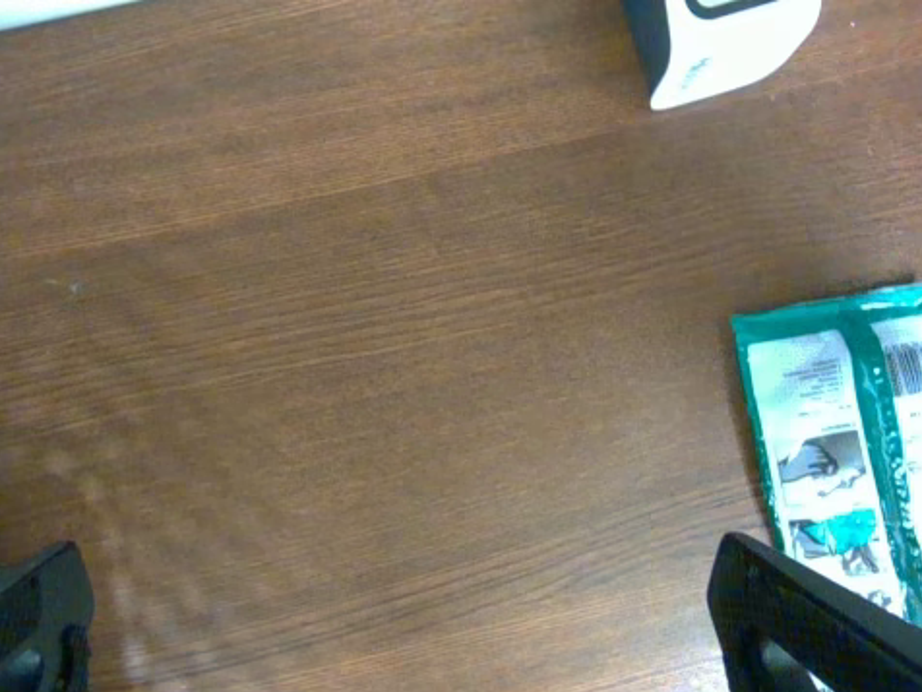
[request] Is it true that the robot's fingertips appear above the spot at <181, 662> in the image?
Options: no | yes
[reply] yes
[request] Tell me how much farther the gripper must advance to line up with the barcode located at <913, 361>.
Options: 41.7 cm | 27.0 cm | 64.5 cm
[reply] 27.0 cm
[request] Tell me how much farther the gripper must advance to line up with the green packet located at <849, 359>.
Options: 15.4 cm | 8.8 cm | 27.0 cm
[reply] 27.0 cm
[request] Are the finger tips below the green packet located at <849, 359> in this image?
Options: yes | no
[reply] yes
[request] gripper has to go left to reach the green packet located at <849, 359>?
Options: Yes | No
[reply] No
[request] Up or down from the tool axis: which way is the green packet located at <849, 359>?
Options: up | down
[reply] down
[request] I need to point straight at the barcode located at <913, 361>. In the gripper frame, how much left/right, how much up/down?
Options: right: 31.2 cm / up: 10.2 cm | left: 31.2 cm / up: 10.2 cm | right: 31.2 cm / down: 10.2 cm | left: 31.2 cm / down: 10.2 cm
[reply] right: 31.2 cm / down: 10.2 cm
